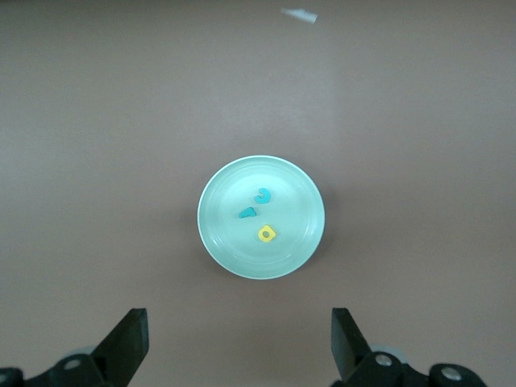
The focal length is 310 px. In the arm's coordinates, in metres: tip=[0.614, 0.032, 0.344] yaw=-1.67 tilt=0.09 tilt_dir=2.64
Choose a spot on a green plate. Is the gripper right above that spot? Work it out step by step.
Green plate: at (259, 193)
Going straight down, the gripper lands at: (261, 200)
Error right in the picture: about -0.003 m
Error up in the picture: about 0.012 m
Picture right, in the arm's axes = (cos(yaw), sin(yaw)) = (cos(-1.67), sin(-1.67)) = (-0.099, -0.995)
Picture up, in the arm's axes = (-sin(yaw), cos(yaw)) = (0.995, -0.099)
Move = error right * picture right + error up * picture up = -0.003 * (-0.099, -0.995) + 0.012 * (0.995, -0.099) = (0.012, 0.002) m
Goal = tip + move = (0.614, 0.032) + (0.012, 0.002) = (0.626, 0.034) m
Length of the move = sqrt(0.012^2 + 0.002^2) = 0.012 m
Lined up (within 0.02 m)? 0.012 < 0.02, so yes
